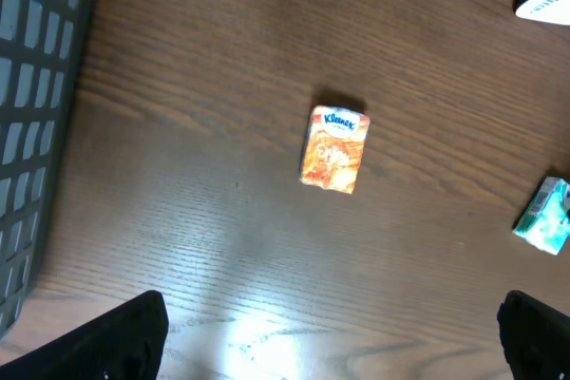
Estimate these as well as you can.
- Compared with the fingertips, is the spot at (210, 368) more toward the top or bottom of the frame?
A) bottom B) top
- A
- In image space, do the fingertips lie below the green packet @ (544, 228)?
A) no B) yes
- B
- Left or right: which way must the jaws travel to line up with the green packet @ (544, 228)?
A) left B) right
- B
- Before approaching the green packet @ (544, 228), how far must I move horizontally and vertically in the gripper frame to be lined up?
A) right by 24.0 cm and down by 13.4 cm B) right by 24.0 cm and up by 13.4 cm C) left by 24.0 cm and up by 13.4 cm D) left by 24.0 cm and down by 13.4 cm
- A
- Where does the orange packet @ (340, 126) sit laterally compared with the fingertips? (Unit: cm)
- Right by 0.9 cm.
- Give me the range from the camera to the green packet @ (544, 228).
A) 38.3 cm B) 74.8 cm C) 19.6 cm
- A
